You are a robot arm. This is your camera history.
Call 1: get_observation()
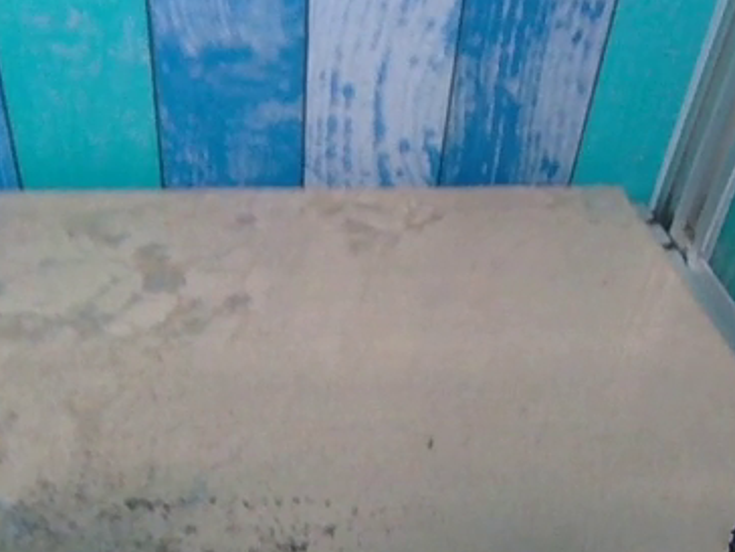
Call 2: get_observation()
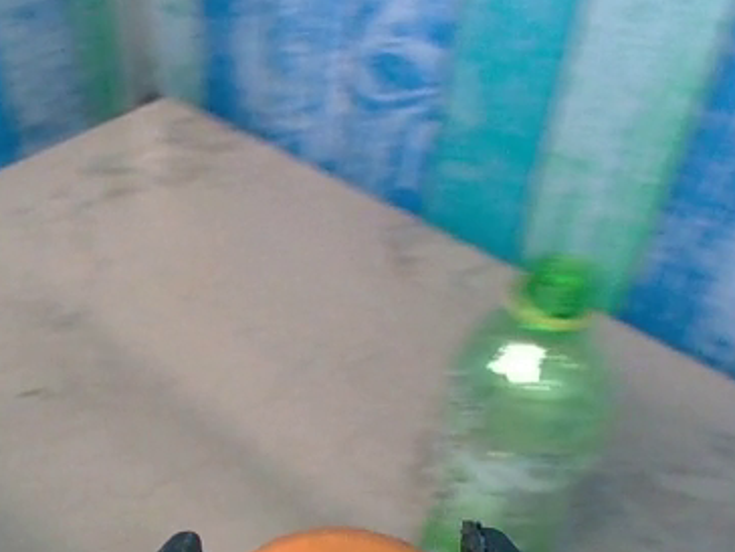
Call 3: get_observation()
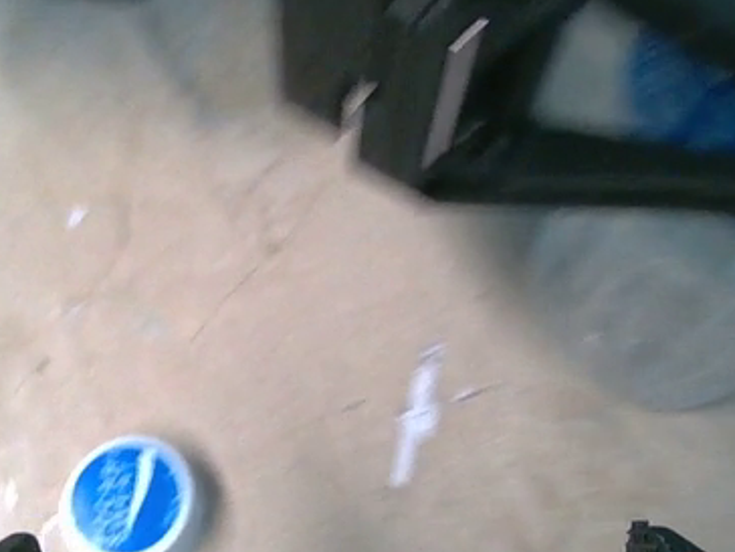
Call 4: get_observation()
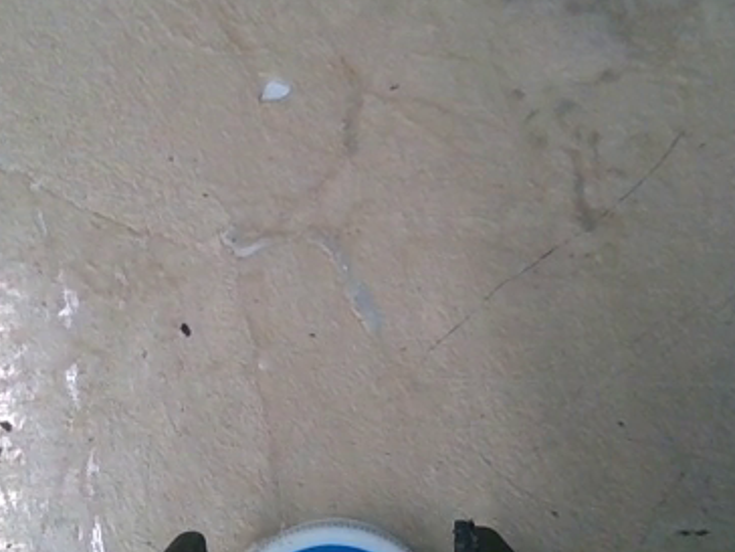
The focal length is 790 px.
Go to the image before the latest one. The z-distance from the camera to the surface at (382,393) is 0.199 m.
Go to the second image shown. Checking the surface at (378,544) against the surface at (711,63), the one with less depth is the surface at (378,544).
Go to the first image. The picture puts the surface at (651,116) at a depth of 0.551 m.
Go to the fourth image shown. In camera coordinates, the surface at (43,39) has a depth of 0.138 m.
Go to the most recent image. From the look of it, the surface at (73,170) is 0.129 m from the camera.
